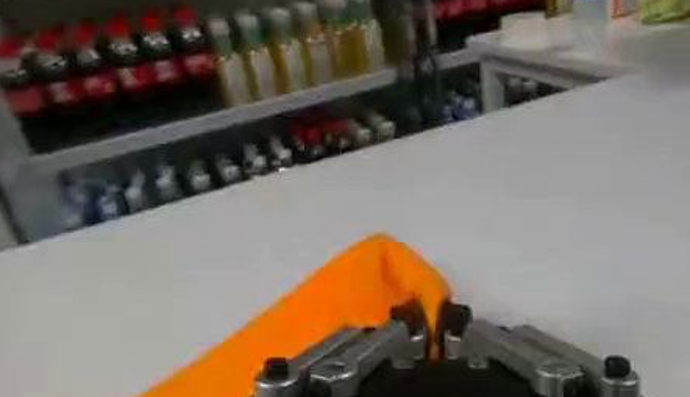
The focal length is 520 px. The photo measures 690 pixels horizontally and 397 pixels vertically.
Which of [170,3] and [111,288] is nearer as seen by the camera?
[111,288]

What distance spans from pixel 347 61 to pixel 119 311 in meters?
1.04

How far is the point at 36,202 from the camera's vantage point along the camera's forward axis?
1238mm

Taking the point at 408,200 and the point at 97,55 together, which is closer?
the point at 408,200

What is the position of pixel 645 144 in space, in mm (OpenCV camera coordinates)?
(303, -54, 488)

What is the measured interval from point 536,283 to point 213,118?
1.04 metres

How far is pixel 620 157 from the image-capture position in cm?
47.4

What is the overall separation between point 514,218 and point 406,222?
0.298ft

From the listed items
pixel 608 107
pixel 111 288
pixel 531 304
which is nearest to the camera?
pixel 531 304

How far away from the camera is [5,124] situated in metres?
1.18

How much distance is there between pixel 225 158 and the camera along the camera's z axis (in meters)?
1.43

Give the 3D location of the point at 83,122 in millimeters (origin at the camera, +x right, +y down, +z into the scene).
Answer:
(-591, -173, 1235)

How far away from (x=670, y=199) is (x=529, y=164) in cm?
13.9

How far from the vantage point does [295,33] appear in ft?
4.25

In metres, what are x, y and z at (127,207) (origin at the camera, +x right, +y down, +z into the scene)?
(-0.519, 0.020, 1.302)

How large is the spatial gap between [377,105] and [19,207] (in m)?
0.92

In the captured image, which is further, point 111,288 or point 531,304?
point 111,288

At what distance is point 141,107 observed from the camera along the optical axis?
125.6 centimetres

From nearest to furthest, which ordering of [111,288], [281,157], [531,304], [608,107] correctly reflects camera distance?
[531,304]
[111,288]
[608,107]
[281,157]

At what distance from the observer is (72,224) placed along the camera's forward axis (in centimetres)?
125.9

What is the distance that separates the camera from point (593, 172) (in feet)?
1.49

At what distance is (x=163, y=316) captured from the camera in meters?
0.39

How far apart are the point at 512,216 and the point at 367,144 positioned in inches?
39.81
